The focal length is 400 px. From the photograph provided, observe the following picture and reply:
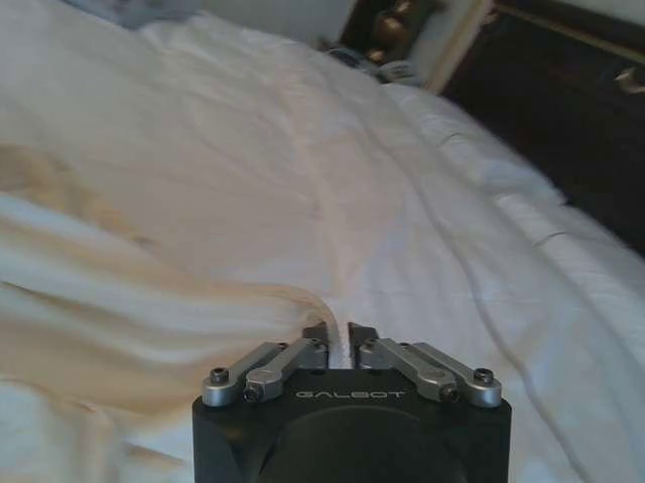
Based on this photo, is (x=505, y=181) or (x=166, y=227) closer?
(x=166, y=227)

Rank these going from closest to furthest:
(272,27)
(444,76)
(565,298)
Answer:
(565,298) < (444,76) < (272,27)

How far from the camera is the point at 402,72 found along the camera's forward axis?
202.1cm

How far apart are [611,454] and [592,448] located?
2.2 centimetres

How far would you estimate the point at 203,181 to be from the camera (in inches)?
20.59

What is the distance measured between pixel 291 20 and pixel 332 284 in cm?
324.9

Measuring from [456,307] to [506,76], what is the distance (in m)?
1.527

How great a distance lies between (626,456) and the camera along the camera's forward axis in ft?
1.292

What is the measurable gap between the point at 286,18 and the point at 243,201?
10.268 feet

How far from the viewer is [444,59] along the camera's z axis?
2.070 m

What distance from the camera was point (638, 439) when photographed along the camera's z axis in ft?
1.391

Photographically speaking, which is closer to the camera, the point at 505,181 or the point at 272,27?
the point at 505,181

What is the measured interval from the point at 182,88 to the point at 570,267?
862 mm

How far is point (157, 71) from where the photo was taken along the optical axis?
0.743m

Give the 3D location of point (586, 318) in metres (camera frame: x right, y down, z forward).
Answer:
(0.386, 0.108, 0.559)

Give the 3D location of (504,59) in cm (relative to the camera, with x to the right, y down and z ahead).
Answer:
(79.9, -78.6, 166.3)

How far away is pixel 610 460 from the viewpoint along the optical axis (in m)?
0.381

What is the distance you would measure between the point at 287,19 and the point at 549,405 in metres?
3.381

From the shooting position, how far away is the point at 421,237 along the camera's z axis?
565 mm

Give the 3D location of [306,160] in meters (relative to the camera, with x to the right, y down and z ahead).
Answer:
(-0.018, -0.149, 0.703)

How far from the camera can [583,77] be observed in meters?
1.342

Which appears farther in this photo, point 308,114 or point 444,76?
point 444,76

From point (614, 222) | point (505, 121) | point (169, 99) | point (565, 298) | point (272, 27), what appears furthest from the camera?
point (272, 27)
